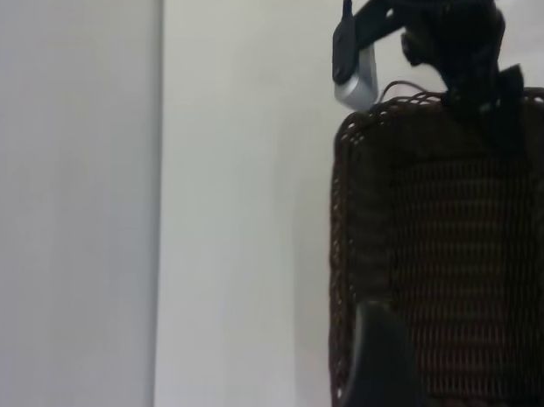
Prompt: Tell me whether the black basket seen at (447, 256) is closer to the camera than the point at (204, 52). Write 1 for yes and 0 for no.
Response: 1

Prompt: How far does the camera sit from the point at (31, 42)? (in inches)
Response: 23.6 inches

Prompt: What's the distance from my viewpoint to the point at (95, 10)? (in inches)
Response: 26.7 inches

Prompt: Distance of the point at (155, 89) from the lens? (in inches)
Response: 29.9 inches

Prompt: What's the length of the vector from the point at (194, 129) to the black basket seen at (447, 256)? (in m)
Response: 0.375 metres

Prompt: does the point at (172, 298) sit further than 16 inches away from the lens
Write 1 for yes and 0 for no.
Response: 1

